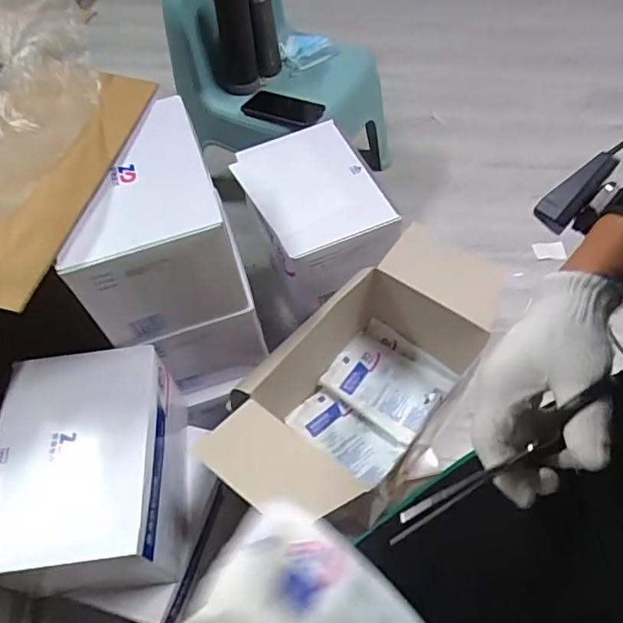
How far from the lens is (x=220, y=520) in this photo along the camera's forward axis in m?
0.844

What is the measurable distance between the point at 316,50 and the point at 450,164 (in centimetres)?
51.0

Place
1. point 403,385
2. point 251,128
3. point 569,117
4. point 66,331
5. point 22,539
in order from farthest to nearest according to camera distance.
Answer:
1. point 569,117
2. point 251,128
3. point 403,385
4. point 66,331
5. point 22,539

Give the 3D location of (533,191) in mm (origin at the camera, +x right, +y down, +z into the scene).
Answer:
(571, -309, 1392)

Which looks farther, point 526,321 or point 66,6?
point 66,6

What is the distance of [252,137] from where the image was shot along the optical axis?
1.188 metres

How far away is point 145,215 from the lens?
0.677m

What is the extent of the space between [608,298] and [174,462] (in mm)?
639

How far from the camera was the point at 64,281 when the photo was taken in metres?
0.632

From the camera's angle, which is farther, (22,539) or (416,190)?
(416,190)

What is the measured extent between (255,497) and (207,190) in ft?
1.206

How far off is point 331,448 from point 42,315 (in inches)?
17.54

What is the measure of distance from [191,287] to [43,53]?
0.382 m

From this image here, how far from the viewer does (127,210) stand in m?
0.686

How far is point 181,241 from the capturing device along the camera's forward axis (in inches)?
25.41

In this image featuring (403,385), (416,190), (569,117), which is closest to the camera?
(403,385)

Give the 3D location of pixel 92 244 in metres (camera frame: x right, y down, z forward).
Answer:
(-0.269, -0.083, 0.683)

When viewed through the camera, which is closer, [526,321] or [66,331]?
[526,321]

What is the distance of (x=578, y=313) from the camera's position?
0.374 metres

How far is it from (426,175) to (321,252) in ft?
2.611

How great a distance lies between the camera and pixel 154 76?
2037mm

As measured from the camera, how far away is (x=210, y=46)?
1.123 metres

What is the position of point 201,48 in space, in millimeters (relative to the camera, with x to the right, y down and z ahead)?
(-218, -524, 1079)
